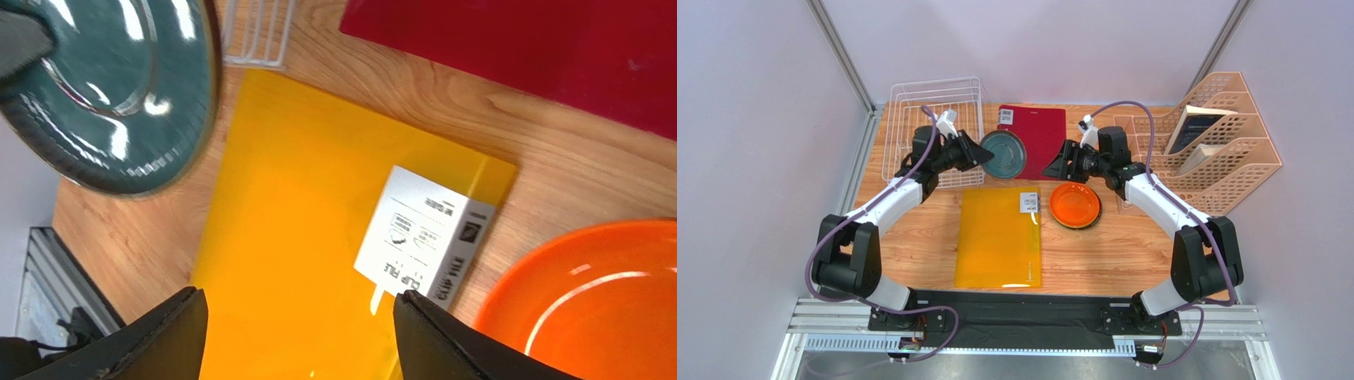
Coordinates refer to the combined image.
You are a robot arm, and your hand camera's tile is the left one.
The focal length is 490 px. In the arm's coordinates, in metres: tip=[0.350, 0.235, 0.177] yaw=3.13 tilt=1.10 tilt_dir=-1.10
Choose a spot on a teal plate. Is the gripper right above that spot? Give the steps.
Teal plate: at (105, 82)
Spot straight below the gripper: (499, 276)
Gap right in the image ≈ -0.096 m
Gap up in the image ≈ 0.086 m
Image right, in the arm's axes = (cos(yaw), sin(yaw)) = (cos(3.13), sin(3.13)) = (-1.000, 0.012)
Image up, in the arm's axes = (-sin(yaw), cos(yaw)) = (-0.012, -1.000)
Move = gap right · image right + gap up · image up = -0.096 · (-1.000, 0.012) + 0.086 · (-0.012, -1.000) = (0.095, -0.087) m
Target = tip + move = (0.350, 0.235) + (0.095, -0.087) = (0.445, 0.148) m
Distance to move = √(0.095² + (-0.087)²) = 0.129 m
Lined up (within 0.02 m)? 0.129 ≥ 0.02, so no
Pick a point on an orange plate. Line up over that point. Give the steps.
Orange plate: at (640, 309)
Spot straight below the gripper: (499, 276)
Gap right in the image ≈ 0.066 m
Gap up in the image ≈ -0.013 m
Image right, in the arm's axes = (cos(yaw), sin(yaw)) = (cos(3.13), sin(3.13)) = (-1.000, 0.012)
Image up, in the arm's axes = (-sin(yaw), cos(yaw)) = (-0.012, -1.000)
Move = gap right · image right + gap up · image up = 0.066 · (-1.000, 0.012) + (-0.013) · (-0.012, -1.000) = (-0.066, 0.014) m
Target = tip + move = (0.350, 0.235) + (-0.066, 0.014) = (0.284, 0.249) m
Distance to move = √((-0.066)² + 0.014²) = 0.067 m
Lined up already (within 0.02 m)? 0.067 ≥ 0.02, so no
